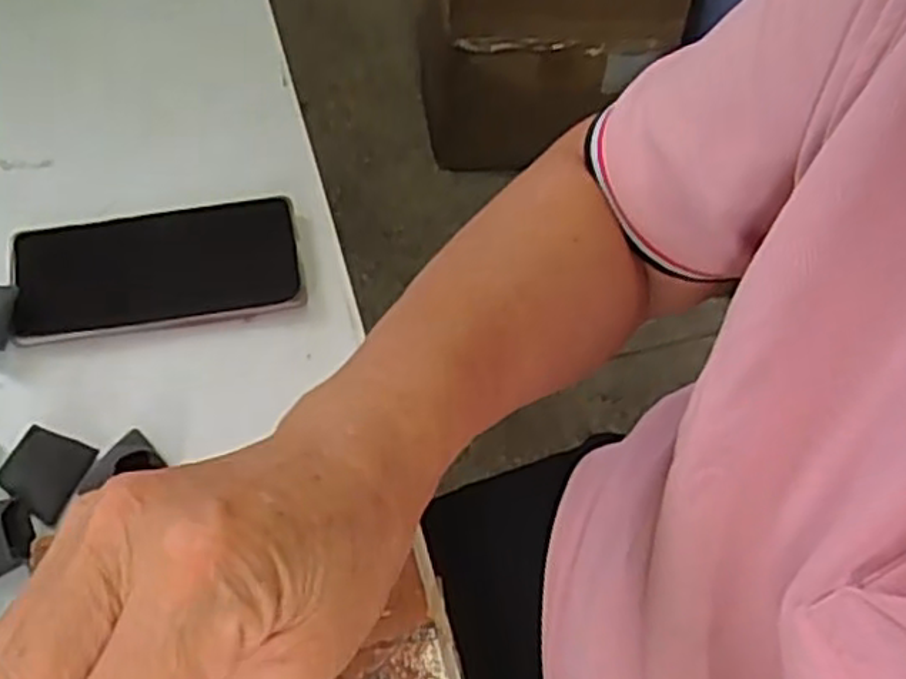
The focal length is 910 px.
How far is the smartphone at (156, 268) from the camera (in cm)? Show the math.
Edge pixels: (15, 289), (297, 251)
Physical span parallel to the image plane ~ 16.1 cm
Apparent span = sqrt((297 - 15)**2 + (289 - 251)**2) = 285 px
Depth = focal length * physical span / apparent span = 910 * 16.1 / 285 = 51.4 cm
